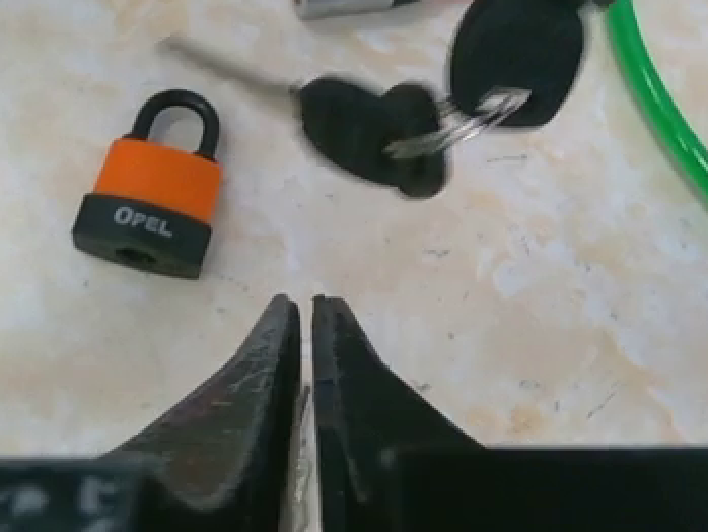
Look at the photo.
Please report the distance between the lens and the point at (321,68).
Maybe 33.3 centimeters.
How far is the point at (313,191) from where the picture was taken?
The camera is 31.4 centimeters from the point at (313,191).
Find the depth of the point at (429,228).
I'd say 32.1 centimeters.
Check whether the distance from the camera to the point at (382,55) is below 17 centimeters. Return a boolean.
False
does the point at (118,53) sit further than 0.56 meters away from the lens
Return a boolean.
False
